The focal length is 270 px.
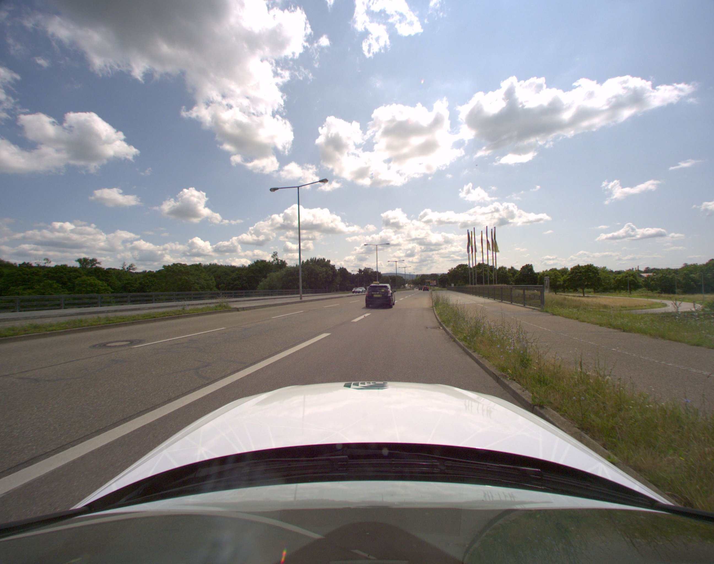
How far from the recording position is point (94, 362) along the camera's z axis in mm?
5152

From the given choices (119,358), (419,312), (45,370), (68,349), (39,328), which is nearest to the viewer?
(45,370)

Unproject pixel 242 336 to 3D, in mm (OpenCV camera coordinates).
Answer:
(-3494, 1609, 7818)

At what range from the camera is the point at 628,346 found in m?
5.41

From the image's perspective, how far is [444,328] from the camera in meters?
8.89

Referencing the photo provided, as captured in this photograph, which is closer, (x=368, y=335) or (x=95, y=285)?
(x=368, y=335)

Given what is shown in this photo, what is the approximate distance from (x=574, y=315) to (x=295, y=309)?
13347 mm

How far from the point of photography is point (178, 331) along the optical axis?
8715 mm

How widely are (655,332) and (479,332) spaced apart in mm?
4000

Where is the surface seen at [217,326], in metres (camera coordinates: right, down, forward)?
(-5.21, 1.64, 9.65)

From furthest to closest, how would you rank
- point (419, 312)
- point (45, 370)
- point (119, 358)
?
point (419, 312) > point (119, 358) > point (45, 370)

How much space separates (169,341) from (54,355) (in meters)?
1.99

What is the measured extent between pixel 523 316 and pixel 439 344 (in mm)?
5569

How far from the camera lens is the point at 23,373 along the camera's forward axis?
4586mm

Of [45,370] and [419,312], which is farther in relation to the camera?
[419,312]

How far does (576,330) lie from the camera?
719cm

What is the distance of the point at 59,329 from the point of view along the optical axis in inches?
309

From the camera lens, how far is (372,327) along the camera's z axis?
9.52m

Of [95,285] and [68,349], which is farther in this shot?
[95,285]

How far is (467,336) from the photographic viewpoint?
615cm

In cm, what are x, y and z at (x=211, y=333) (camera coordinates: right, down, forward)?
(-471, 162, 834)

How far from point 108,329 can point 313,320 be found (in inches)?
269

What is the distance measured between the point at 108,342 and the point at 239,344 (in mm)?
3572
